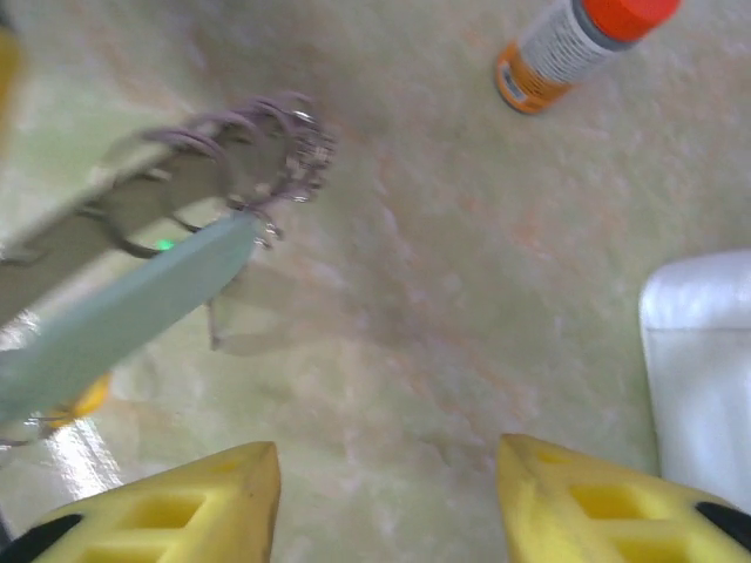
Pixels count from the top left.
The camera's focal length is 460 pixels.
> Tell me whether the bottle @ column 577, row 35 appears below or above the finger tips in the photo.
above
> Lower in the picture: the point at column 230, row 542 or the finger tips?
the point at column 230, row 542
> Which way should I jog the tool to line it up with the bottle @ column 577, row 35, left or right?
right
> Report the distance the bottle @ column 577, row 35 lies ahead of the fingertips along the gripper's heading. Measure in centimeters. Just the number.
21.9
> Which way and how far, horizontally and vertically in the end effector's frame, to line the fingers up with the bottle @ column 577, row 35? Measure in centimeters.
right 11.0 / up 9.1
